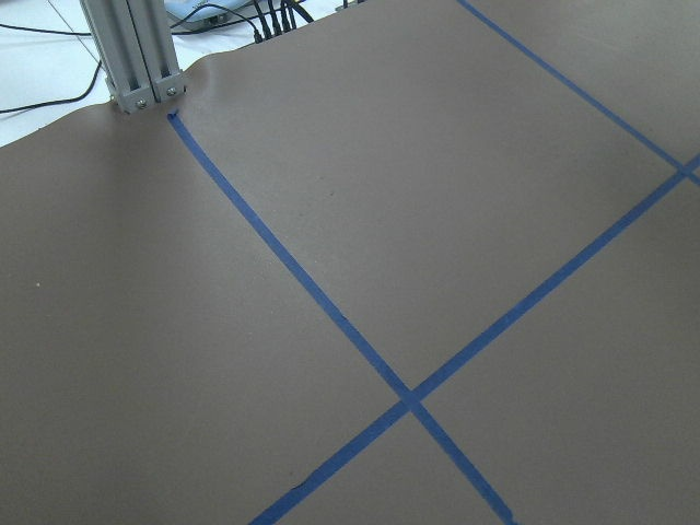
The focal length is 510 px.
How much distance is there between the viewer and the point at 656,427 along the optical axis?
0.383m

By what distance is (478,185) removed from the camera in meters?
0.489

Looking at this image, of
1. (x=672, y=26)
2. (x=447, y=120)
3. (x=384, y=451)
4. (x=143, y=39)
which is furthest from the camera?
(x=672, y=26)

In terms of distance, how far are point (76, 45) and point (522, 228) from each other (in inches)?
23.88

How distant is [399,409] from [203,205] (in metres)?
0.241

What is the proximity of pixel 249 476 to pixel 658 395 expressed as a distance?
12.47 inches

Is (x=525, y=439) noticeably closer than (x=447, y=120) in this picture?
Yes

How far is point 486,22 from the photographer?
0.622 meters

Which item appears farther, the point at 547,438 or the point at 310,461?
the point at 547,438

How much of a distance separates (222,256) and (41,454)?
7.36 inches

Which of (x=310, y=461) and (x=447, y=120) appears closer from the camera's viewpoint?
(x=310, y=461)

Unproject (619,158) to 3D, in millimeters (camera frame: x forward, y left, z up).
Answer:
(527, -280, 111)

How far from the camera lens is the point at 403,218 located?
1.511 ft

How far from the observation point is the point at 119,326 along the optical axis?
0.383 metres

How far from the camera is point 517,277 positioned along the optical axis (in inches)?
17.31

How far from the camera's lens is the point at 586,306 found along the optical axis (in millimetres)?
432

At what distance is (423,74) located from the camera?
1.844 feet

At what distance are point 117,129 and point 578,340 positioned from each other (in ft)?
1.484

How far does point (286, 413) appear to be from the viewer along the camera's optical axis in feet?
1.187

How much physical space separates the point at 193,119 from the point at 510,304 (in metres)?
0.343

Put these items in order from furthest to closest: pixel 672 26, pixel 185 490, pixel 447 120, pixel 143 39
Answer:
pixel 672 26, pixel 447 120, pixel 143 39, pixel 185 490

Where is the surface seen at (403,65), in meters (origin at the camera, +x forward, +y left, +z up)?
(0.567, -0.059, 0.223)

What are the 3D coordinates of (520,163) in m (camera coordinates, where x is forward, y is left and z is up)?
(0.508, -0.170, 0.101)
